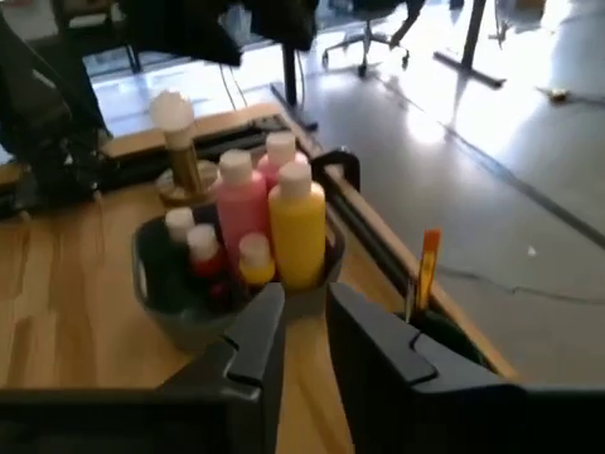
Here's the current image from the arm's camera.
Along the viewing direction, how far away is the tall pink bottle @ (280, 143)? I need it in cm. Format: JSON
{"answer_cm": 37.6}
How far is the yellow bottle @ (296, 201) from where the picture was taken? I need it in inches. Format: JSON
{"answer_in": 13.6}
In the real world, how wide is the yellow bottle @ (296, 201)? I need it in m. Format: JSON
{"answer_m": 0.046}
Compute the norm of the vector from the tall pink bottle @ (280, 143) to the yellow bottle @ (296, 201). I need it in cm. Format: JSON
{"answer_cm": 6.5}
